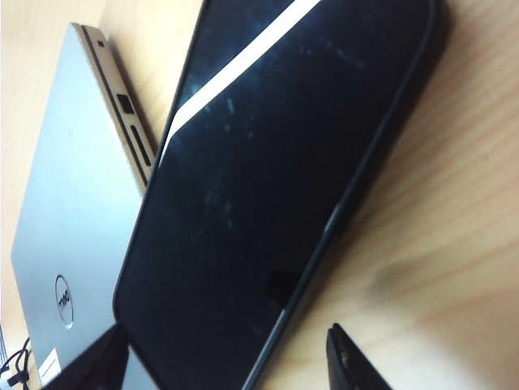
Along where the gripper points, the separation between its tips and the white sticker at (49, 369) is 0.137 meters.
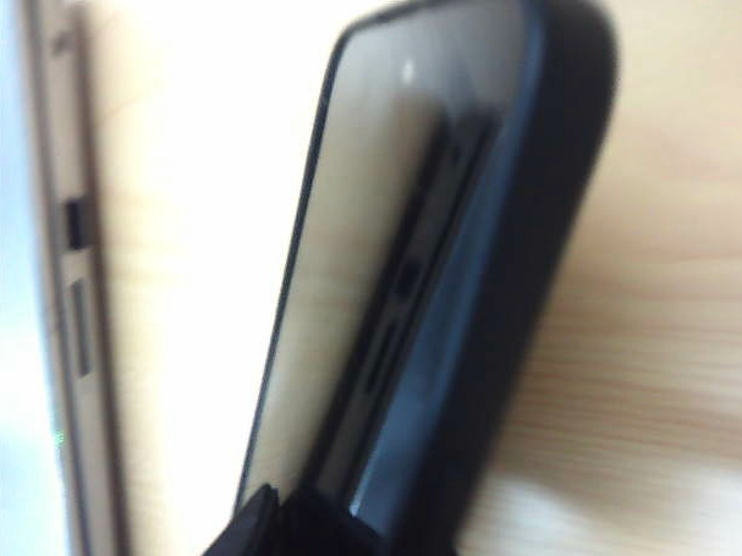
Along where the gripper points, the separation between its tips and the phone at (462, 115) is 0.051 meters.
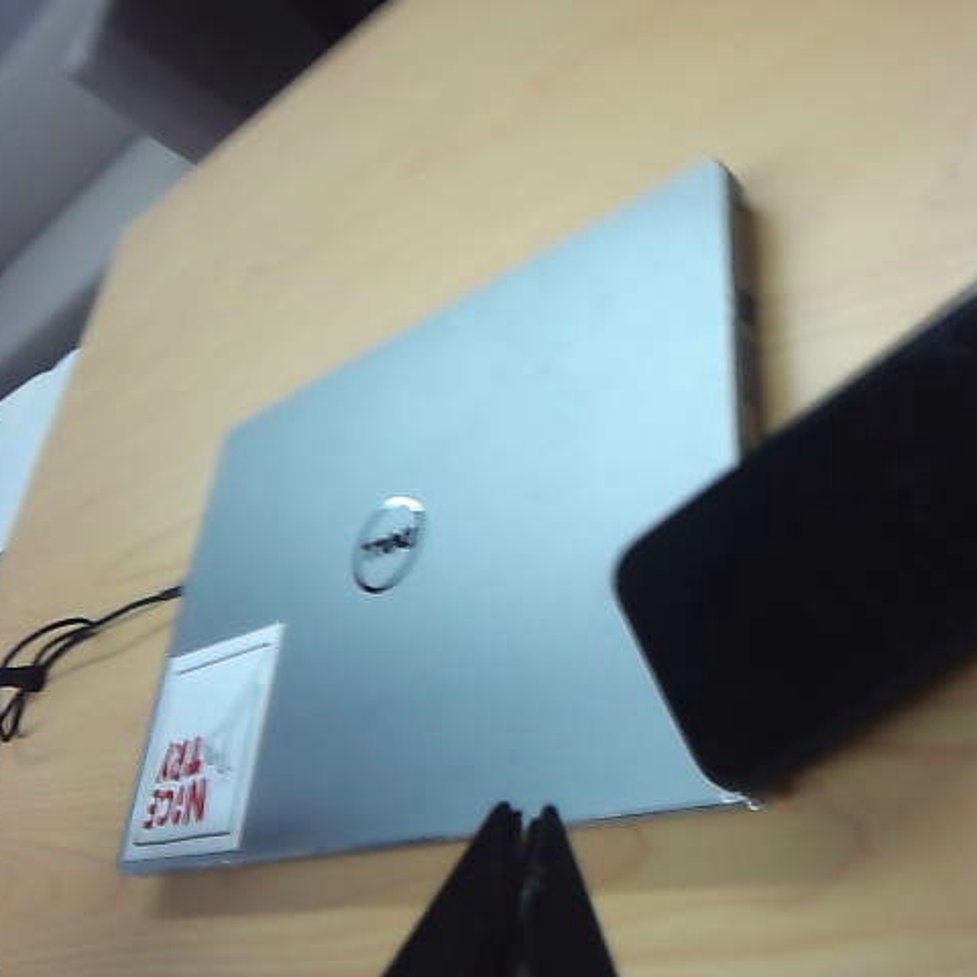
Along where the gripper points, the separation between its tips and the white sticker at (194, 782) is 0.201 meters.
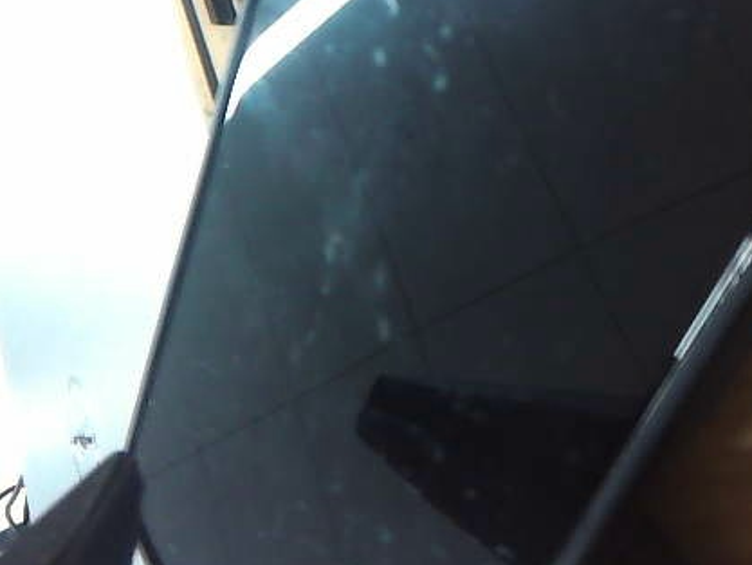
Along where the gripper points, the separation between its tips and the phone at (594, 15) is 0.014 meters.
